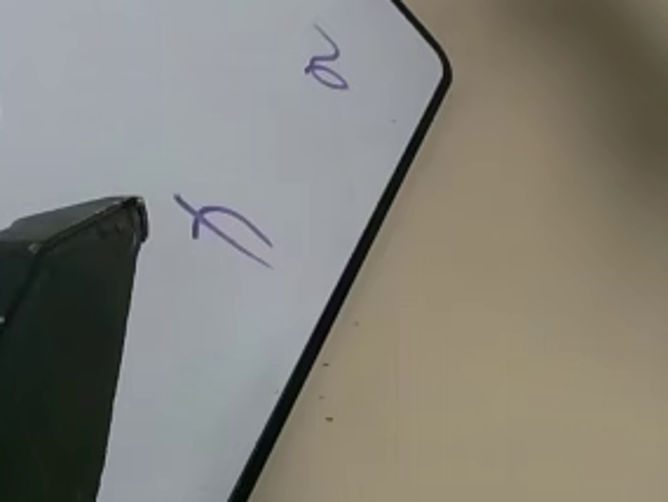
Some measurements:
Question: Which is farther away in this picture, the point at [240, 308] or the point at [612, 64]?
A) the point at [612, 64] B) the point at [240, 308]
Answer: A)

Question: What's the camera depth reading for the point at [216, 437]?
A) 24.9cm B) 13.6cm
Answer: A)

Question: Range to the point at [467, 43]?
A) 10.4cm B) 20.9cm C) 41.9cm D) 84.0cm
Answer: C)

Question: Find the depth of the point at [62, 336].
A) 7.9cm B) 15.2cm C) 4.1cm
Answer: A)

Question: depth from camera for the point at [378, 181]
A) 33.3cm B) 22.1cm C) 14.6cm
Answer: A)

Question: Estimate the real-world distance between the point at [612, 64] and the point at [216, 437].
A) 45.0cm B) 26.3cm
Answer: B)

